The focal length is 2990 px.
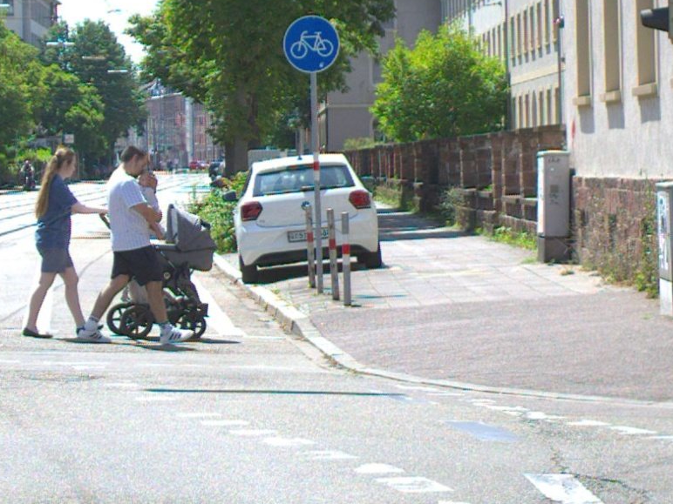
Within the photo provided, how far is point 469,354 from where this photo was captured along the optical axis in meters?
23.2

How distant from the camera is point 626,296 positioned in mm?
27389

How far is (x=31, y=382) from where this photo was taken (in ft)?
66.5

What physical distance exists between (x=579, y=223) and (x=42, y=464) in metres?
20.7

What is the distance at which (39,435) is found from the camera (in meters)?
16.1

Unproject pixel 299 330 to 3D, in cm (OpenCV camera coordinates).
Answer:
(-34, 71, 2736)

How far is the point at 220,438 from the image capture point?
52.2 ft

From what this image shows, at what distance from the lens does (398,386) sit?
2051 centimetres

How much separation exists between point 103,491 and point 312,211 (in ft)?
72.9

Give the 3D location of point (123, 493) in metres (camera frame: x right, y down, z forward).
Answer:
(-0.95, 1.08, 13.31)

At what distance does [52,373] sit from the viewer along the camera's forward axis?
69.2 feet

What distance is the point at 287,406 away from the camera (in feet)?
59.5

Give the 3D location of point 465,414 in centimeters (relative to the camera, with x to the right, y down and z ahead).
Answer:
(76, 96, 1782)

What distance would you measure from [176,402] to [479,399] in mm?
2032

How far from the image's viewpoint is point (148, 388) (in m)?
19.9
